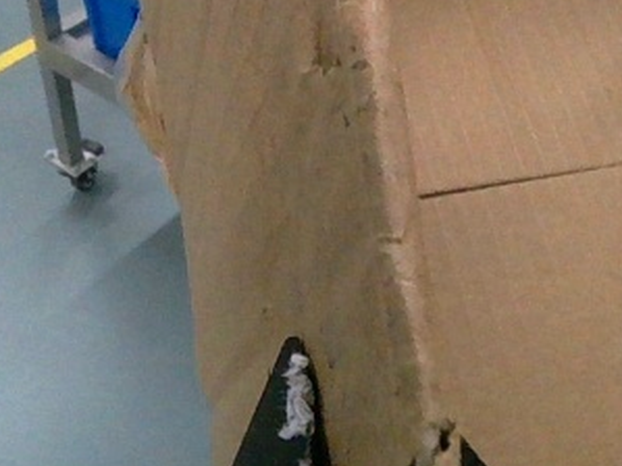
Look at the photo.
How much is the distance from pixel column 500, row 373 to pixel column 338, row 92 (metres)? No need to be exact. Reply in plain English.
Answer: It's about 0.20 m.
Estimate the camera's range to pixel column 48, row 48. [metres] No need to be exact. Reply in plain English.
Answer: Somewhere near 1.31 m.
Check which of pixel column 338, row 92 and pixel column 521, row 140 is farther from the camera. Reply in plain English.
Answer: Pixel column 521, row 140, by depth.
